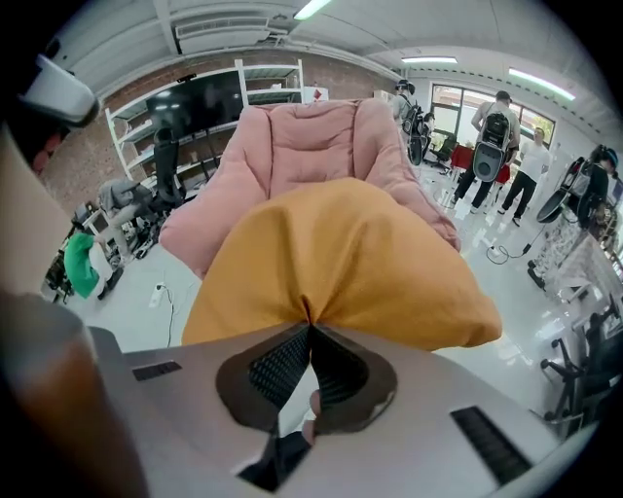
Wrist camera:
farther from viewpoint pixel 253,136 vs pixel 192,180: Pixel 192,180
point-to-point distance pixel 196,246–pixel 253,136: 485 mm
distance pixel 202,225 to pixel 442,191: 2967 mm
